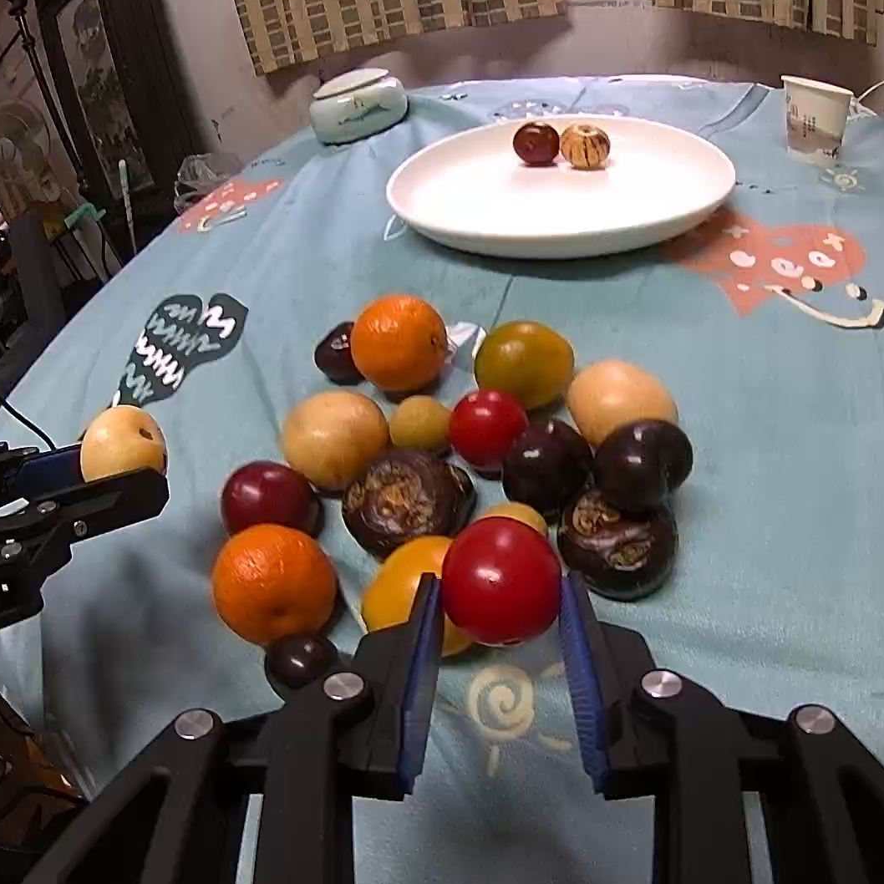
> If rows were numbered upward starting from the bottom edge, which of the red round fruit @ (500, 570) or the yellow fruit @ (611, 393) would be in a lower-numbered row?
The red round fruit.
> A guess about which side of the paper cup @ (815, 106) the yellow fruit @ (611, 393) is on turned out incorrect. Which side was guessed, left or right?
Right.
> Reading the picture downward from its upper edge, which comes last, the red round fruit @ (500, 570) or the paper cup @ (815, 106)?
The red round fruit.
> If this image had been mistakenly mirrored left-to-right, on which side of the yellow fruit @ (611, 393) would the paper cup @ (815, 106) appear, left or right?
Left.
